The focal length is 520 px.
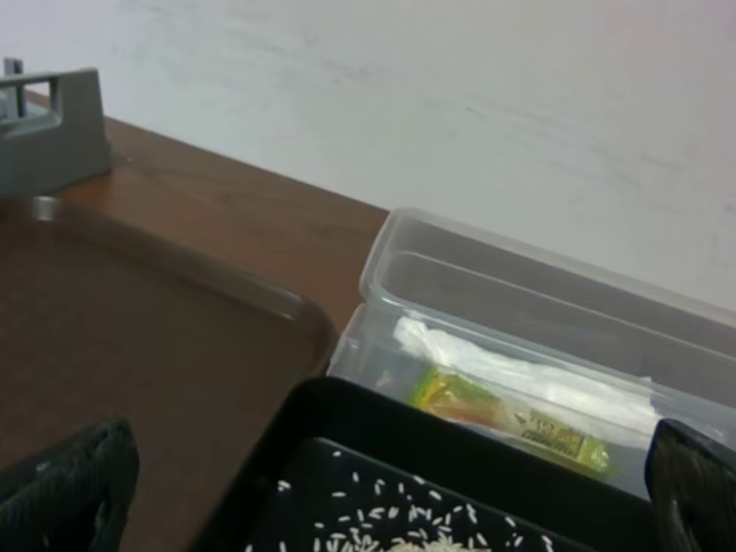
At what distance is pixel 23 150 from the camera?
0.430 metres

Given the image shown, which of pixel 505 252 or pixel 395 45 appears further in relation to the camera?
pixel 395 45

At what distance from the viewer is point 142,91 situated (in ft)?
2.071

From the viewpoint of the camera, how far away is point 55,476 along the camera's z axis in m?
0.075

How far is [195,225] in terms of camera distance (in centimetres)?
48.9

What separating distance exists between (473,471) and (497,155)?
382mm

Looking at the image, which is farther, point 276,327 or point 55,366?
point 276,327

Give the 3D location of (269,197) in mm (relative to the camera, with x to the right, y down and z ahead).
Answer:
(-109, -88, 580)

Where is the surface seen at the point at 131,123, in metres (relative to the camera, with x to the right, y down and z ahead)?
(-0.295, -0.191, 0.654)

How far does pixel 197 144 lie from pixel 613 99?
0.482m

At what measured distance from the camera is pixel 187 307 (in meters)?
0.381

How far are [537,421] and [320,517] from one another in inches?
5.94

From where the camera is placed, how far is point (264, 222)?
20.83 inches

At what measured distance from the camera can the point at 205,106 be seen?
2.042 ft

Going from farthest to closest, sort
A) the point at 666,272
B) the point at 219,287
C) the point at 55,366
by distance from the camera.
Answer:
the point at 666,272 → the point at 219,287 → the point at 55,366

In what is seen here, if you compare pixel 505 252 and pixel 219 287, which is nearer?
pixel 505 252

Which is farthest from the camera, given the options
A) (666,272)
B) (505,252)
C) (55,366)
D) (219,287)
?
(666,272)

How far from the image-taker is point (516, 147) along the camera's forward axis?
56.5 centimetres

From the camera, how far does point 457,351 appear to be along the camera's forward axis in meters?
0.283

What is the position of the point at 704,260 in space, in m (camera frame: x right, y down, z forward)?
(0.386, -0.017, 0.576)

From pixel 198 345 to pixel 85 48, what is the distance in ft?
1.550

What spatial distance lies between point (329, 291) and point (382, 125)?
0.232 m

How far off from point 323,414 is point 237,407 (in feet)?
0.176
